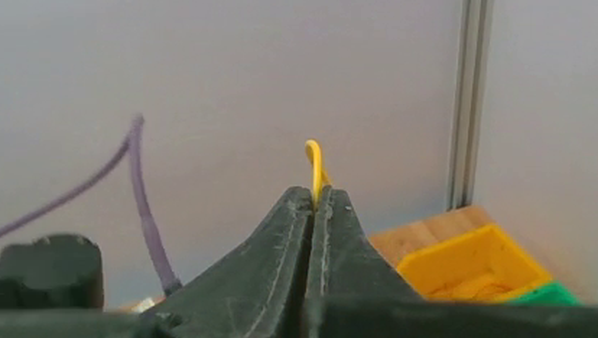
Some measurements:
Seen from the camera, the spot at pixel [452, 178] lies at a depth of 100.0 cm.
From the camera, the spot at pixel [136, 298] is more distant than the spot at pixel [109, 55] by 18.8 cm.
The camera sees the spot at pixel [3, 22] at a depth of 67.0 cm.
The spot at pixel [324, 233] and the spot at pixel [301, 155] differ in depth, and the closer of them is the spot at pixel [324, 233].
